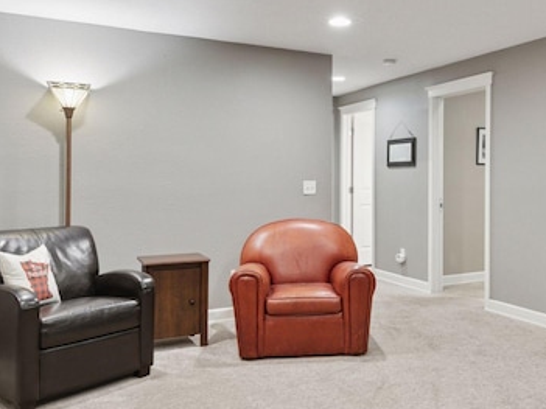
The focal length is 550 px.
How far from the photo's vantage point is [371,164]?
7.05 meters

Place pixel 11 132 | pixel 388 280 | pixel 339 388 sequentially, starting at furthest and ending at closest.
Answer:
pixel 388 280 → pixel 11 132 → pixel 339 388

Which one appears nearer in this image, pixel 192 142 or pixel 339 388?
pixel 339 388

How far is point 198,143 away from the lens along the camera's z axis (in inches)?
183

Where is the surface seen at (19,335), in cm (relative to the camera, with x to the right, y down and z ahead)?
(-123, 64, 288)

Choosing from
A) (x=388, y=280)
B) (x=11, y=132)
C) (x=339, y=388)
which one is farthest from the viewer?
(x=388, y=280)

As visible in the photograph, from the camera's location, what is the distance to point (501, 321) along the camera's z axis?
4500 mm

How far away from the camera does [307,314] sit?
12.0 feet

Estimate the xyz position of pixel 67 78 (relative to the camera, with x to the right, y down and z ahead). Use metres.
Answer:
(-1.50, -0.94, 4.29)

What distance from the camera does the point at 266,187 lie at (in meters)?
4.92

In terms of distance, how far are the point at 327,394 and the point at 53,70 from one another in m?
3.02

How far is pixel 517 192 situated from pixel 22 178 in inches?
154

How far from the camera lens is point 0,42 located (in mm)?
4095

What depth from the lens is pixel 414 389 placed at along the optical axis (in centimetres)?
306

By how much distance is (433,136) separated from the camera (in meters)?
5.62

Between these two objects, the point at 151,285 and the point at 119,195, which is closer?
the point at 151,285

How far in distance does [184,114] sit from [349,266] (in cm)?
188

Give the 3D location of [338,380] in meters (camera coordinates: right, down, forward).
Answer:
(0.39, 1.03, 3.26)

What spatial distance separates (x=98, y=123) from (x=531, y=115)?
11.4ft

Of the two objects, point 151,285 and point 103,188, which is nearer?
point 151,285

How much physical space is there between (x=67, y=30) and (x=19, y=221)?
4.73 feet

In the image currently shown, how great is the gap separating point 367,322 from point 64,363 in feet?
6.01

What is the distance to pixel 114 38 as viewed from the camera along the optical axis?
14.4 feet
